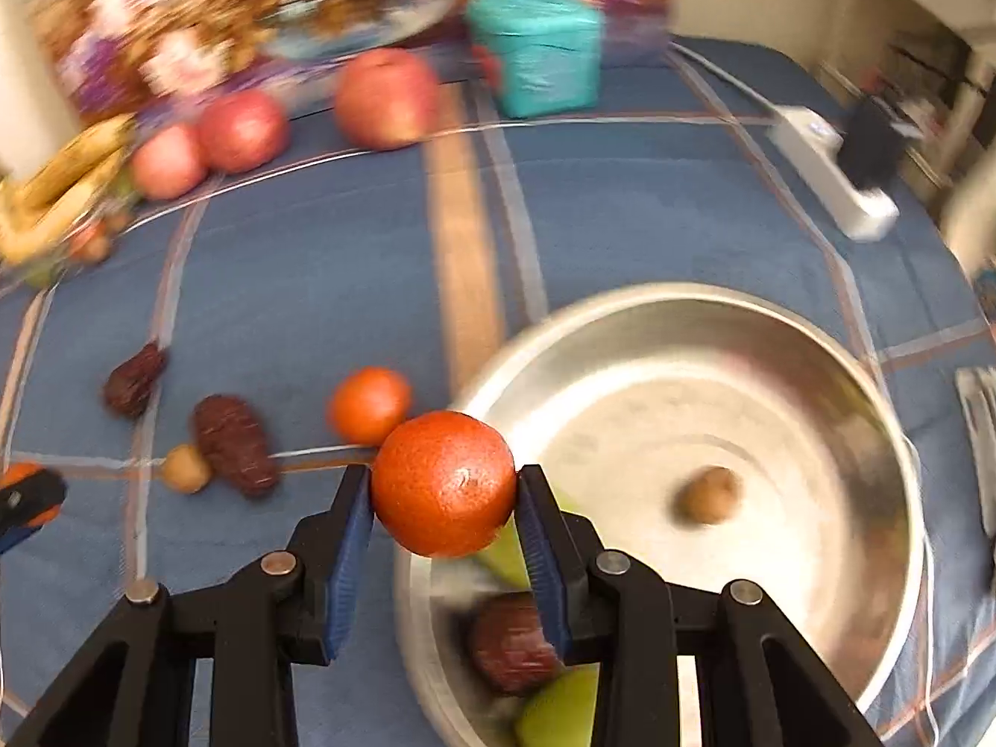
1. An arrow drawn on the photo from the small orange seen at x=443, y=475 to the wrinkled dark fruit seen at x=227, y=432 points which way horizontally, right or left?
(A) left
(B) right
(A) left
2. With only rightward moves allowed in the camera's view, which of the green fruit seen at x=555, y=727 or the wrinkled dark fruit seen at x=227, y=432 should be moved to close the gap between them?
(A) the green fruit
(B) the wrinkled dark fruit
(B) the wrinkled dark fruit
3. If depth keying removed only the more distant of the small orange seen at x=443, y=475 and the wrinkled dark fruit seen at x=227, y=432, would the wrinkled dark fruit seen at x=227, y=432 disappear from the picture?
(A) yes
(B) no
(A) yes
